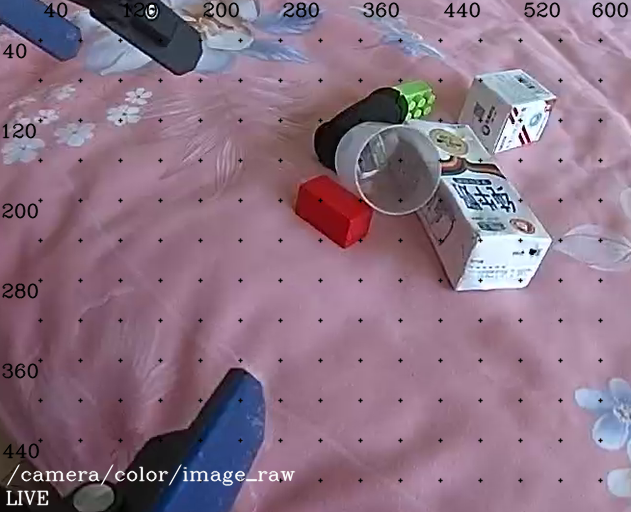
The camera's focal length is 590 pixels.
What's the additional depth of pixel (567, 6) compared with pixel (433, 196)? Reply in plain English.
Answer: Around 37.9 cm, I think.
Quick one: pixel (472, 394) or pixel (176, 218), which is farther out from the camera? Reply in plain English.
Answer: My answer is pixel (176, 218).
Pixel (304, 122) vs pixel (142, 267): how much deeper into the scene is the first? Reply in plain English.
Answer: Depth difference is 11.9 cm.
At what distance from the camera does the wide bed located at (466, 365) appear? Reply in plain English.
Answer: Looks like 26.7 cm.
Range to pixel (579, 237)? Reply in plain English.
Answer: Looks like 34.9 cm.
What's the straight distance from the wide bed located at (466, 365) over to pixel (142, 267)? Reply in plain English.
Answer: It comes to 16.9 cm.
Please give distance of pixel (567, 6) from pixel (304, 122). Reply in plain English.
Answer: About 50.8 cm, straight-line.
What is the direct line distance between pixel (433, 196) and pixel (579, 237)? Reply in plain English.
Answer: It comes to 10.7 cm.
